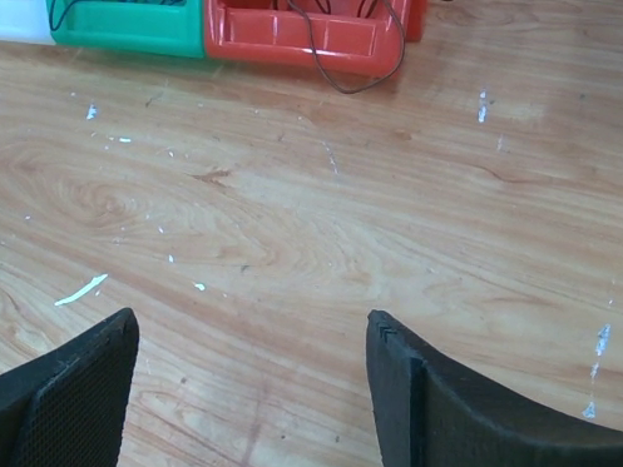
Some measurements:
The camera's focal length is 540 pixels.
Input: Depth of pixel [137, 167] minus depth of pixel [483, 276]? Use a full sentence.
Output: Pixel [137, 167] sits deeper in the scene than pixel [483, 276], by 72 mm.
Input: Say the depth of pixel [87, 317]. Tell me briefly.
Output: The distance between the lens and pixel [87, 317] is 287 mm.
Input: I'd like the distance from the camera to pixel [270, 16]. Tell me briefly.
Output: The image puts pixel [270, 16] at a depth of 311 mm.
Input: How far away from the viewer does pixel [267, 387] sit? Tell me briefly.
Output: In camera coordinates, pixel [267, 387] has a depth of 252 mm.
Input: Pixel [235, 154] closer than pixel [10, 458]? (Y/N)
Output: N.
